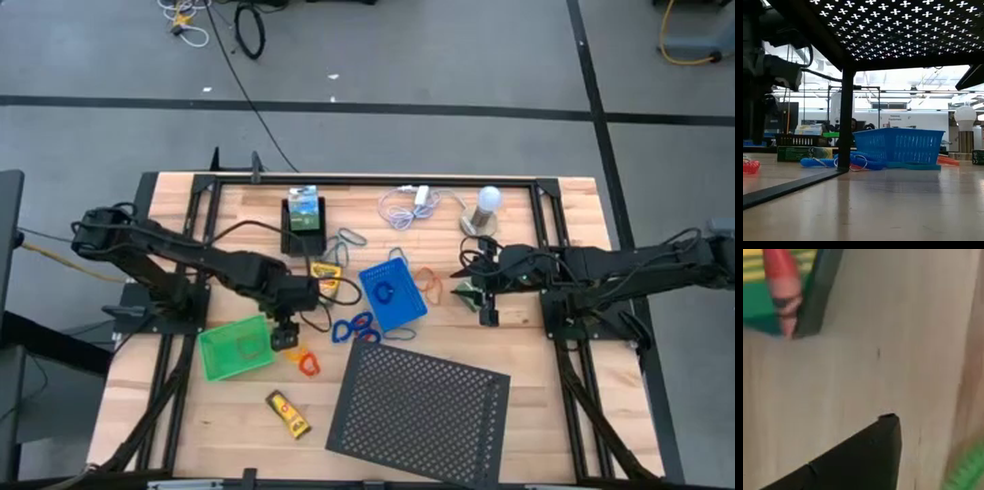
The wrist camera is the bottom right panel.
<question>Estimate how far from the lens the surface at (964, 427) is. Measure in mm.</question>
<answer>About 136mm.</answer>
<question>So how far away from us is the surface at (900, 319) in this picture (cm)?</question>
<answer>About 13.2cm.</answer>
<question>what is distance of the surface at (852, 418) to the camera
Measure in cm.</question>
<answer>About 14.0cm.</answer>
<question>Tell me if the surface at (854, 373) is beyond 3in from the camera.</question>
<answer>Yep.</answer>
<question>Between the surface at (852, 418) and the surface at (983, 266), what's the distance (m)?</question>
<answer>About 0.069m.</answer>
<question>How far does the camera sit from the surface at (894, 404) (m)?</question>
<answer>About 0.137m.</answer>
